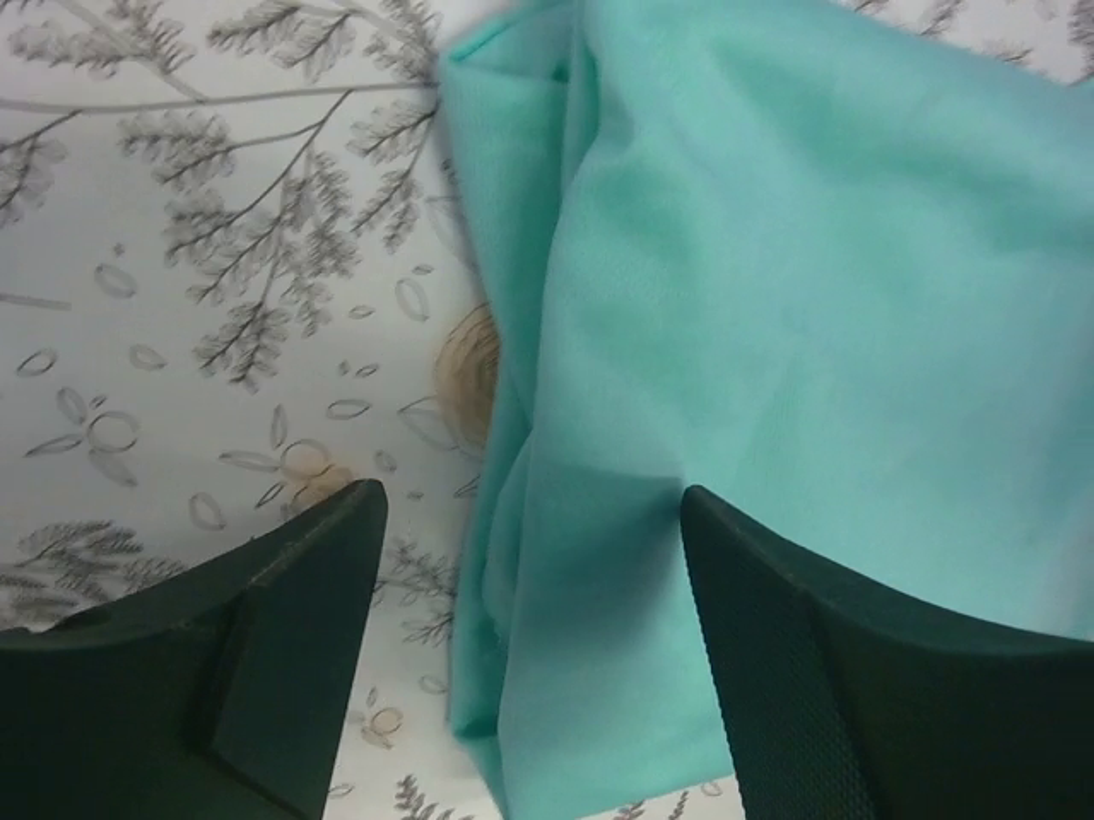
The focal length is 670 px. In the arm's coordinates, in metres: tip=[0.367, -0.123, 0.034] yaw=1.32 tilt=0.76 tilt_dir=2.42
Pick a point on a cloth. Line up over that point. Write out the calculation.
Cloth: pixel (783, 238)
Going straight down, the gripper lands at: (527, 497)
Gap right in the picture ≈ 0.058 m
Gap up in the picture ≈ 0.057 m
Picture right, in the arm's axes = (cos(yaw), sin(yaw)) = (cos(1.32), sin(1.32)) = (0.248, 0.969)
Picture up, in the arm's axes = (-sin(yaw), cos(yaw)) = (-0.969, 0.248)
Move = gap right × picture right + gap up × picture up = 0.058 × (0.248, 0.969) + 0.057 × (-0.969, 0.248) = (-0.041, 0.070) m
Target = tip + move = (0.367, -0.123) + (-0.041, 0.070) = (0.326, -0.053) m
Length of the move = √((-0.041)² + 0.070²) = 0.081 m
Lined up before moving (within 0.02 m)? 0.081 ≥ 0.02, so no
